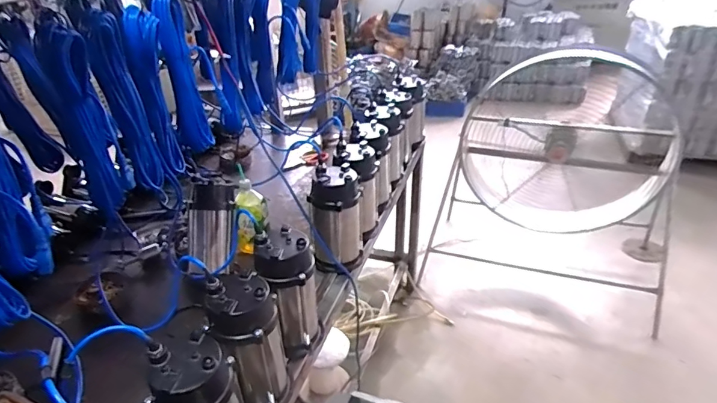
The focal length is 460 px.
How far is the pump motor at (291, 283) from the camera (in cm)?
96.3
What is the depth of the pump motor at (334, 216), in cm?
118.3
